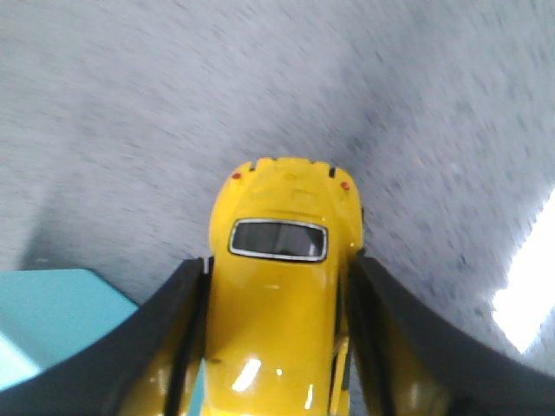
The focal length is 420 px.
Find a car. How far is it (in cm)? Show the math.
Location: (286, 221)
Endpoints: (211, 285), (346, 290)
Size in pixels = sqrt((346 - 211)**2 + (290 - 285)**2) = 135 px
True size ~ 3.8 cm
Depth = focal length * true size / size in pixels = 420 * 3.8 / 135 = 11.8 cm
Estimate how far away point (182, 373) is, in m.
0.10
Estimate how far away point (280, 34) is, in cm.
25.3
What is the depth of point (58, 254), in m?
0.30
